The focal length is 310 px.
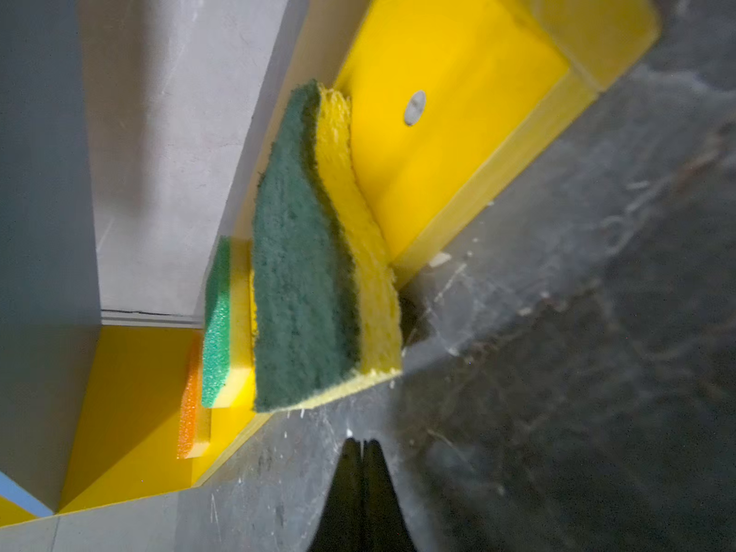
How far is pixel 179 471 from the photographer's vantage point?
378 mm

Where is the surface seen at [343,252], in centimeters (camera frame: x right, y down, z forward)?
(-0.7, -0.6, 9.0)

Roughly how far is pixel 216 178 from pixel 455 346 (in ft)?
1.649

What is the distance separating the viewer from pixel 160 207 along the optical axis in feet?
1.658

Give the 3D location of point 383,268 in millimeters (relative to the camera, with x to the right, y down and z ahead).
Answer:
(4, -2, 95)

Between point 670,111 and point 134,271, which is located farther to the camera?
point 134,271

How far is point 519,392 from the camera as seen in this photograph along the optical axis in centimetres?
7.2

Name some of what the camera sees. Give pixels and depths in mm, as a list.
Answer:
- dark-green sponge (305, 263): 102 mm

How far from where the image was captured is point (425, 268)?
0.333ft

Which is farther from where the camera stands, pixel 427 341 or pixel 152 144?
pixel 152 144

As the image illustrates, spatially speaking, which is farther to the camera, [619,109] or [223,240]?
[223,240]

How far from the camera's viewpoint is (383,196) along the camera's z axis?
0.348 feet

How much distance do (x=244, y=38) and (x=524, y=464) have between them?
0.442 meters

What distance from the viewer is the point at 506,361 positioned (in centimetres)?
7.5

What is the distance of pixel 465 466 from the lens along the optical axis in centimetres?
8.1

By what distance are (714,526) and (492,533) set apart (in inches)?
1.61

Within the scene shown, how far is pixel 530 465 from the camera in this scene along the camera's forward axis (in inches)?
2.67

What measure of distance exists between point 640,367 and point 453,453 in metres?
0.049
